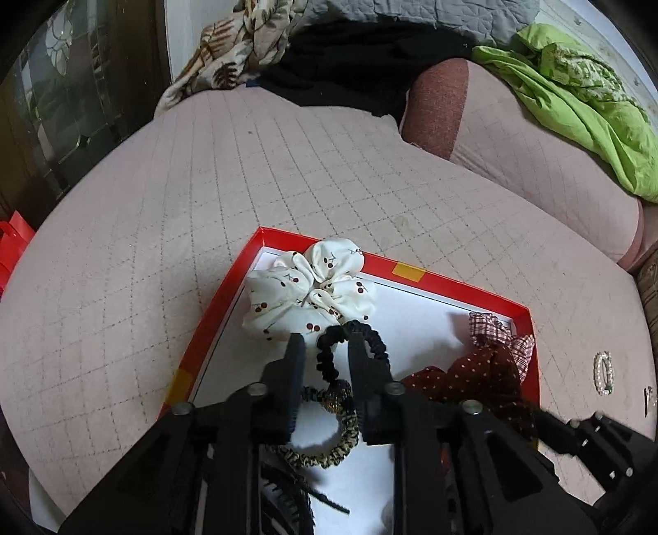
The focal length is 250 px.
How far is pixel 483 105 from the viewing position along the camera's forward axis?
32.1 centimetres

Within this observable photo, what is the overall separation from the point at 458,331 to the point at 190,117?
22.05 inches

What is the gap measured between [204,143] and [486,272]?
429 millimetres

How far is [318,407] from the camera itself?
145 millimetres

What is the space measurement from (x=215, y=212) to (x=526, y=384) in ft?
1.133

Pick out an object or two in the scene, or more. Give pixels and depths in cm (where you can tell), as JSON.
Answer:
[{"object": "white cherry-print scrunchie", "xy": [304, 288], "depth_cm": 16.3}, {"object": "pink quilted bed cover", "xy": [288, 173], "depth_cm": 29.0}, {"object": "pillow", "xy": [436, 106], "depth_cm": 36.1}, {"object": "red box", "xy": [208, 325], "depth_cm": 15.3}, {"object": "green cloth", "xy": [576, 103]}, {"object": "black scrunchie", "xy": [372, 343]}]

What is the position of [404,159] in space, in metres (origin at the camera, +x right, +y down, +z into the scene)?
(0.121, -0.180, 0.352)

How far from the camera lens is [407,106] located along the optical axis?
0.409m

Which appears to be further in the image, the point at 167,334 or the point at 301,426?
the point at 167,334

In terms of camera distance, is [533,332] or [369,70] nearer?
[533,332]

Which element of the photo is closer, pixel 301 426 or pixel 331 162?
pixel 301 426

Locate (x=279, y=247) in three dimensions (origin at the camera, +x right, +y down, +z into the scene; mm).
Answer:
(-40, -23, 205)

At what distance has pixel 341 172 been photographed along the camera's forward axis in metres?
0.303

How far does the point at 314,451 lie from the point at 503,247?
31.0 cm

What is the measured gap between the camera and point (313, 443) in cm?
13.2

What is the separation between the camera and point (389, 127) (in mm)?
416

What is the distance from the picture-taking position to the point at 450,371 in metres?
0.132

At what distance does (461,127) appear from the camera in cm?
36.0
